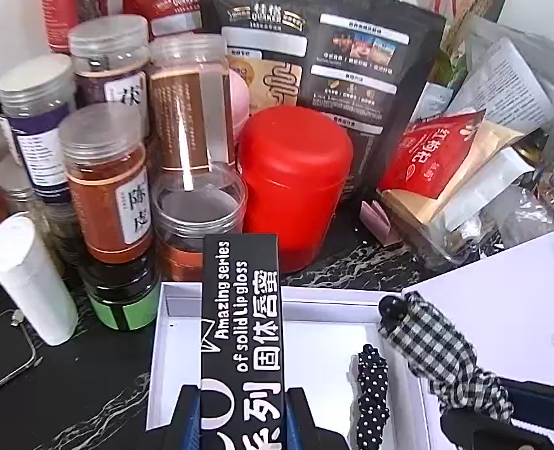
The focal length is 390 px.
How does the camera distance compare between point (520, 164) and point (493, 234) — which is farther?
point (493, 234)

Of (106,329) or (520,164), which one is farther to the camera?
(520,164)

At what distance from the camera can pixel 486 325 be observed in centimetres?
28.6

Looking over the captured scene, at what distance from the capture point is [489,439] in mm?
117

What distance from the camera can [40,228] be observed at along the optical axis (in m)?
0.325

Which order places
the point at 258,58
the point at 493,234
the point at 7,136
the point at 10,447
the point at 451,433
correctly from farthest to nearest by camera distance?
the point at 493,234
the point at 258,58
the point at 7,136
the point at 10,447
the point at 451,433

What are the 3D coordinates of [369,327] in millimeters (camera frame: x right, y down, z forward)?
(96, 102, 384)

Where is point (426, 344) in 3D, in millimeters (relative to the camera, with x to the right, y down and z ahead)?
(59, 44, 139)

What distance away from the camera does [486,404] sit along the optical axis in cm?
12.9

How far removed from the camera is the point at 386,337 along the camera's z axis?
5.73 inches

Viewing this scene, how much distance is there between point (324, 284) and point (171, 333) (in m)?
0.171

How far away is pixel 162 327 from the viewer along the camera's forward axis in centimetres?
31.3

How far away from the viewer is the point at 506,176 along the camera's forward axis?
383 mm

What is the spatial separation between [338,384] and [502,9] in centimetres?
96.3

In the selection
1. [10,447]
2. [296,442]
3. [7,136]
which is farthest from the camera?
[7,136]

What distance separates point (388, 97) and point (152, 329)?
328 millimetres

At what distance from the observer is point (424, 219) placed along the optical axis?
410 millimetres

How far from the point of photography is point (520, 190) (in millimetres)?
377

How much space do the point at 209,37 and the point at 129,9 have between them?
0.134 m

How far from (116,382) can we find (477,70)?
0.625 m

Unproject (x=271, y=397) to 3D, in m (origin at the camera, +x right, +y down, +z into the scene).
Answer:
(-0.001, 0.048, 0.103)

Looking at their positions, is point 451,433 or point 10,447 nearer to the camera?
point 451,433

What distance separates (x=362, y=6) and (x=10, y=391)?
49.3 centimetres
